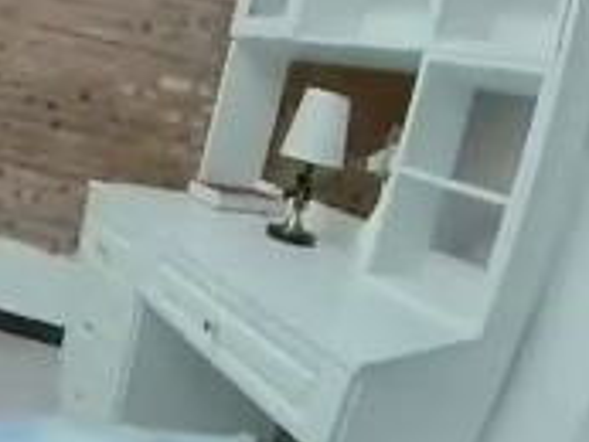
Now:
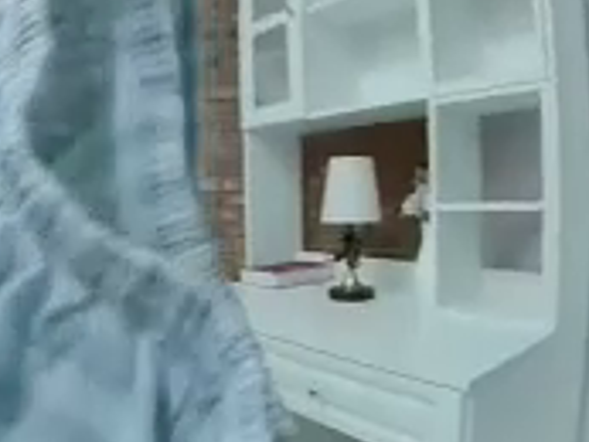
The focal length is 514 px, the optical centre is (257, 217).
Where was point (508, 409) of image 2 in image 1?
[402, 404]
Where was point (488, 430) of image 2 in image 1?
[372, 419]
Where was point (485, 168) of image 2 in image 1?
[463, 144]
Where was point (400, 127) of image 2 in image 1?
[387, 77]
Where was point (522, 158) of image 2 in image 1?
[504, 144]
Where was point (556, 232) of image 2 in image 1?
[514, 234]
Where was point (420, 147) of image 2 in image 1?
[402, 103]
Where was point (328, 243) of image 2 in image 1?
[282, 176]
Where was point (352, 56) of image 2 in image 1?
out of view
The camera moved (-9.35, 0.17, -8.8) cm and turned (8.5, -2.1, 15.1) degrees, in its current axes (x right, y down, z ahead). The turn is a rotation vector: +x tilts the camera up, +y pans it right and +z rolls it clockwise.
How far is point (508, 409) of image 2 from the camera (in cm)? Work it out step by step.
In image 1: (402, 404)
Lens distortion: too large to triangulate
Estimated depth ≈ 80.7 cm
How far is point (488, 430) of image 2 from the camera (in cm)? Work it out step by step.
In image 1: (372, 419)
Lens distortion: too large to triangulate
Estimated depth ≈ 76.3 cm
